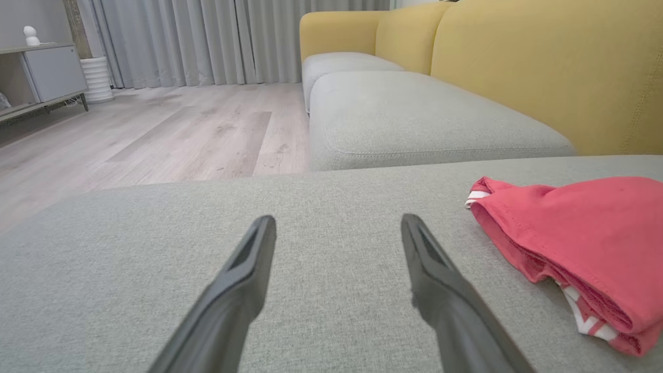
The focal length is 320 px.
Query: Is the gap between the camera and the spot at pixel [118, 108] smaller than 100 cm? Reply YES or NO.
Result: NO
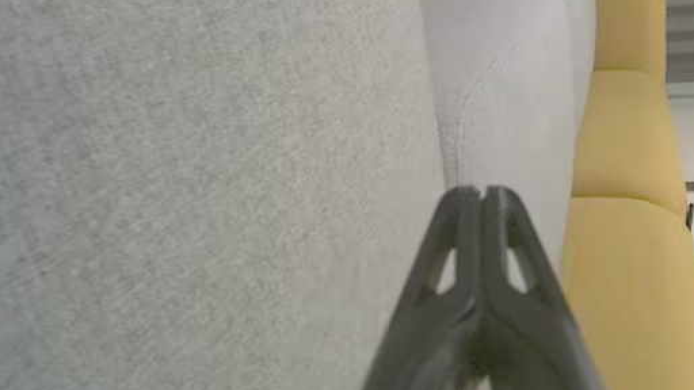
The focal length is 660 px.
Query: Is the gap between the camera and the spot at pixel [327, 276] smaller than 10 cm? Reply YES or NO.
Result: NO
